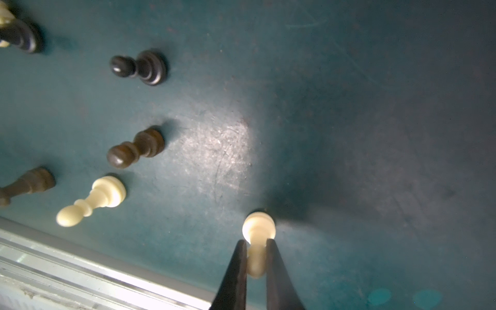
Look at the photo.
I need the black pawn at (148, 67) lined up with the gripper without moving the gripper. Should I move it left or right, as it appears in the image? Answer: right
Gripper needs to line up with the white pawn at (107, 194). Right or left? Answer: left
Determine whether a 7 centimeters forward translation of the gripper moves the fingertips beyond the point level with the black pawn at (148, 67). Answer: yes
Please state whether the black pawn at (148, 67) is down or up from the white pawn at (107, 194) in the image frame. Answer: up
